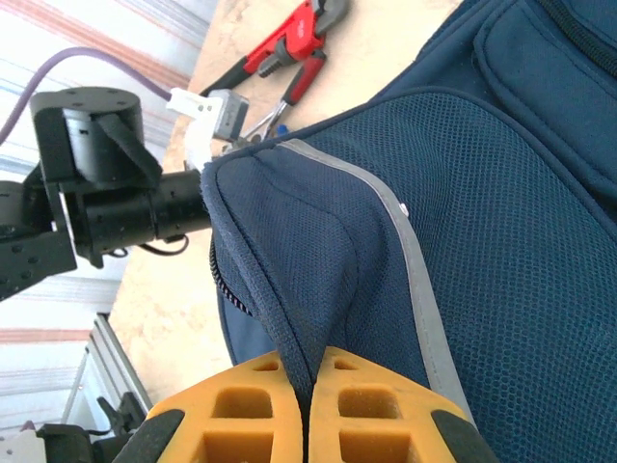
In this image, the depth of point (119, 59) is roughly 60.4 centimeters.
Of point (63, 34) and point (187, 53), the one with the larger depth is point (187, 53).
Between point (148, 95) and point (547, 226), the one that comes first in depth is point (547, 226).
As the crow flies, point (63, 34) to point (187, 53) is 18.9 centimeters.
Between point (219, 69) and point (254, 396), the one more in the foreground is point (254, 396).
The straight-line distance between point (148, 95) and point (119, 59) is 6.9 centimeters.
